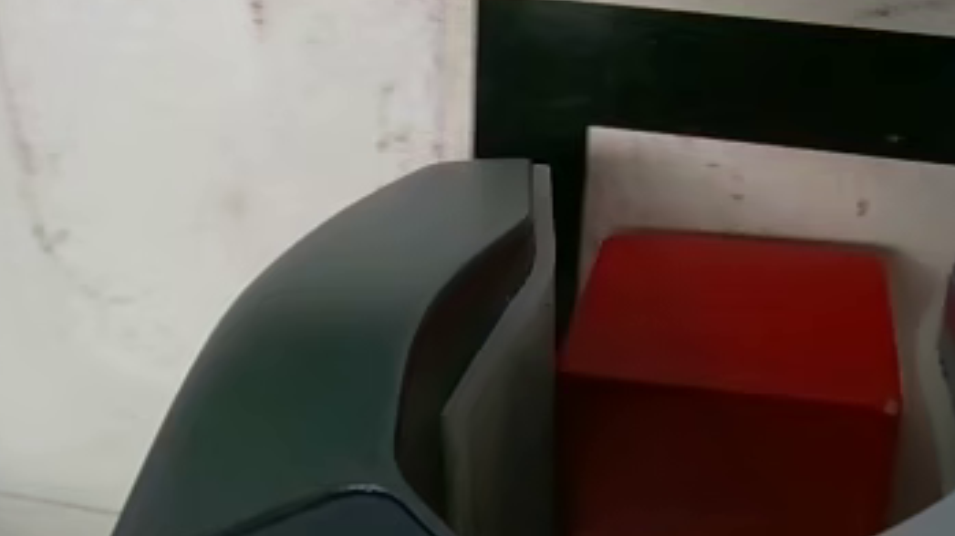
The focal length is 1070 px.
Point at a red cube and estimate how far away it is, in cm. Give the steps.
Pixel: (729, 386)
Edges: (559, 411), (898, 411)
Span in pixels = 898 − 559 = 339 px
Real span ≈ 3.8 cm
Depth = focal length × real span / span in pixels = 1070 × 3.8 / 339 = 12.0 cm
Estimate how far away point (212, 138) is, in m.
0.17
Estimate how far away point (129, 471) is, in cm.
21.2
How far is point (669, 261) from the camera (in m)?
0.15
